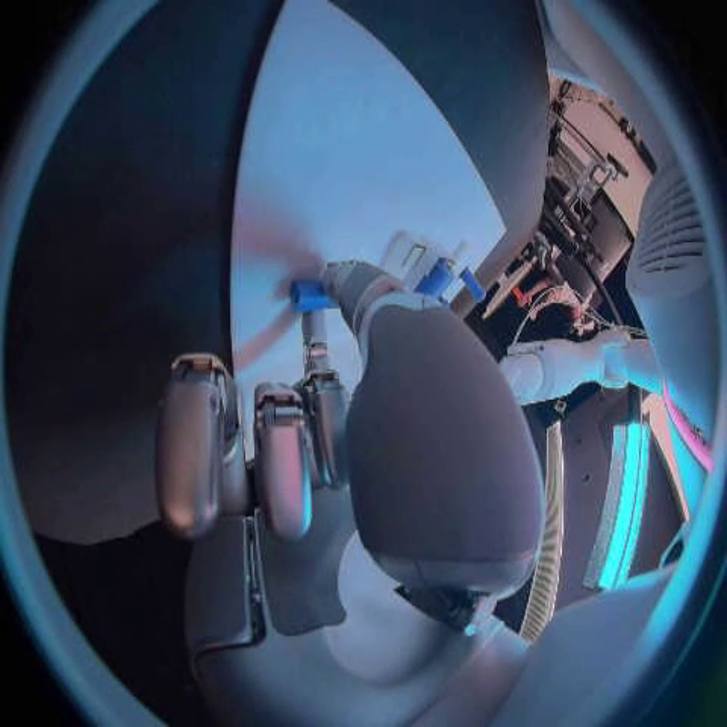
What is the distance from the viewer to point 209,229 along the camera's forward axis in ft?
0.202

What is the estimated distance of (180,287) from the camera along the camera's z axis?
6.8 centimetres

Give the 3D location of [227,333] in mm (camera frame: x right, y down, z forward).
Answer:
(-77, -14, 107)

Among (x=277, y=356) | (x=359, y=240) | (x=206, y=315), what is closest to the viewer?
(x=206, y=315)

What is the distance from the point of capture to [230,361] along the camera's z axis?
0.122 meters

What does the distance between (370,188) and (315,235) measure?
0.114 ft

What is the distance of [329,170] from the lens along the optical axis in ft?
0.238

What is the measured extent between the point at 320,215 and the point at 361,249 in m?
0.040

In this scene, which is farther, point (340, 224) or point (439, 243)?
point (439, 243)

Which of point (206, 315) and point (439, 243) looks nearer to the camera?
point (206, 315)

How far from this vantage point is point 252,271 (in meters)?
0.086

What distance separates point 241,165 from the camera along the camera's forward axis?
0.051 meters

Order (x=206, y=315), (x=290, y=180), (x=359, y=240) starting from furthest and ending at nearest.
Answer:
1. (x=359, y=240)
2. (x=206, y=315)
3. (x=290, y=180)

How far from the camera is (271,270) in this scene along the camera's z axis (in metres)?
0.093

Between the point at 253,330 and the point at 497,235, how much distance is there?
0.354m

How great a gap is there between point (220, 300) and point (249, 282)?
0.018 meters

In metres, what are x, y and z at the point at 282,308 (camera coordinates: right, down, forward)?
(-0.045, -0.026, 0.117)

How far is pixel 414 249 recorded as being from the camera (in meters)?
0.134

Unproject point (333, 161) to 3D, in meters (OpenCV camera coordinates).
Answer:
(-0.010, -0.068, 0.071)

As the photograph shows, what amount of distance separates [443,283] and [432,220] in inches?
1.80

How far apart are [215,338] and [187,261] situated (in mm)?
47

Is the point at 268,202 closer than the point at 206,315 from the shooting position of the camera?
Yes

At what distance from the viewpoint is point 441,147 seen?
91 mm
